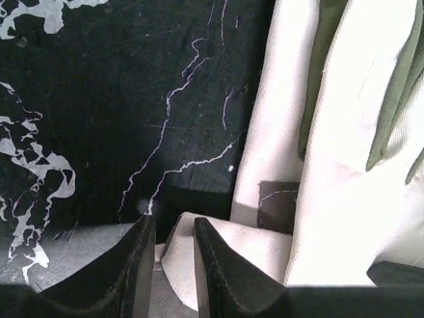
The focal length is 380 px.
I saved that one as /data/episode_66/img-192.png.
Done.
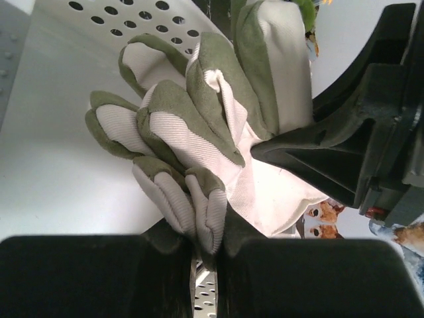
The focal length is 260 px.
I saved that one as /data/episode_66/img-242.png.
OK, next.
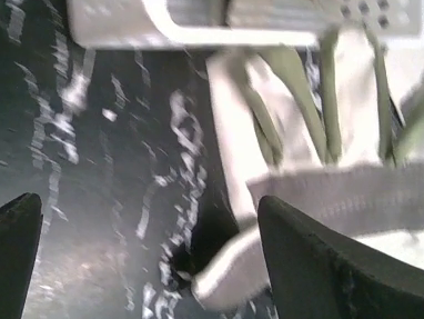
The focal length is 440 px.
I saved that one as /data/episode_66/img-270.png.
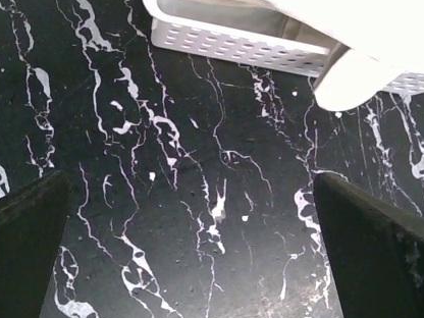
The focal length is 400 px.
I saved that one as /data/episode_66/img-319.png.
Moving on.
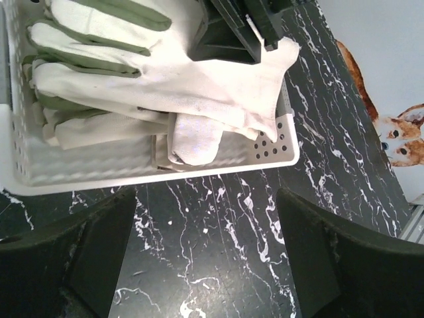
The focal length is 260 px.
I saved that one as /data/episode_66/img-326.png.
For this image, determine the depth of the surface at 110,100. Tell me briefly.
Depth: 0.224 m.

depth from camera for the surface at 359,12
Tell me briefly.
0.596 m or so.

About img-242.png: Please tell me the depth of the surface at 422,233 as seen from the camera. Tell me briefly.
Approximately 0.507 m.

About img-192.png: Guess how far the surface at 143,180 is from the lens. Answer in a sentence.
That's 0.149 m.

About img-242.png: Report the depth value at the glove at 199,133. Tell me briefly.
Around 0.115 m.

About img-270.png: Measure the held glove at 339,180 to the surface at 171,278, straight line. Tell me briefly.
roughly 0.126 m

